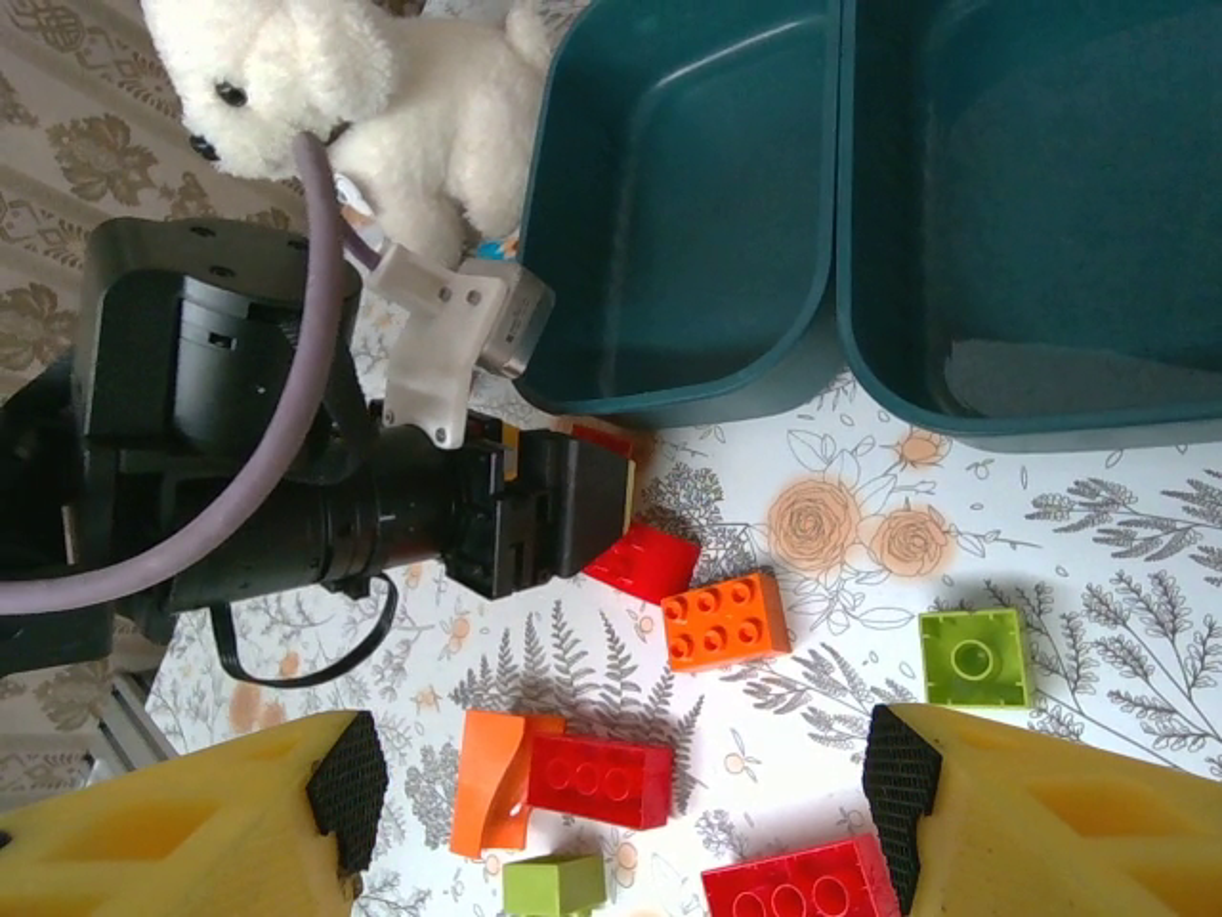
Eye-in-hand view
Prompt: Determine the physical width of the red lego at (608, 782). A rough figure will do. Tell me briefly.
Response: My estimate is 0.03m.

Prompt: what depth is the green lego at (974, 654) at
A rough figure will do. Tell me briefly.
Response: Approximately 0.25m.

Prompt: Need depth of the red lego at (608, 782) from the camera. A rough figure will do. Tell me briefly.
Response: The red lego at (608, 782) sits about 0.31m away.

